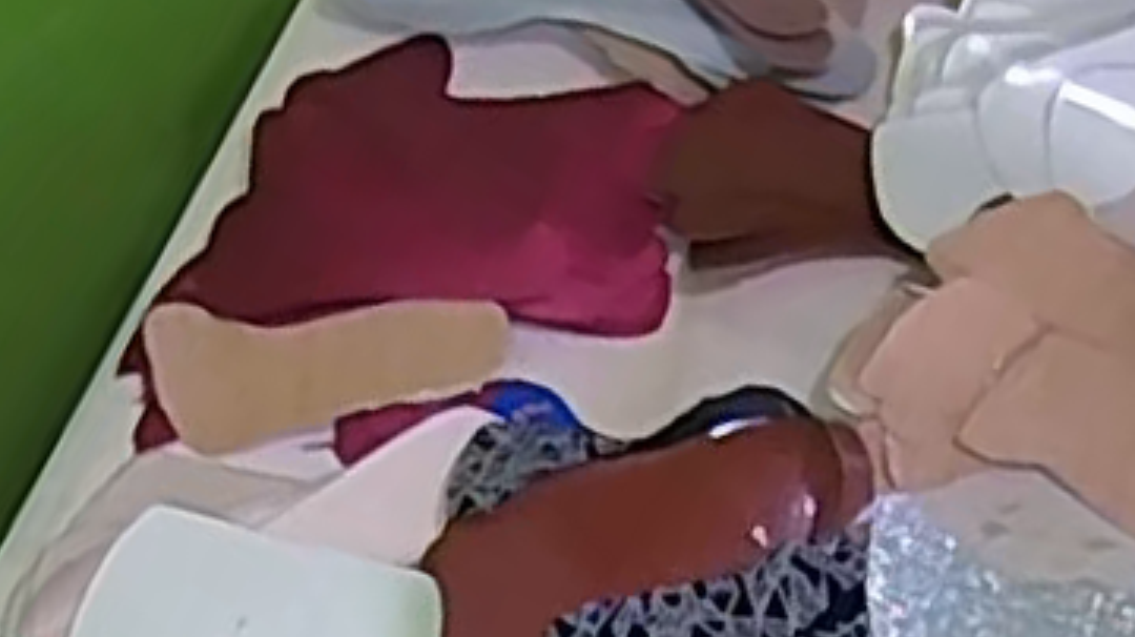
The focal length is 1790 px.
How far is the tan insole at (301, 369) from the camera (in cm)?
83.7
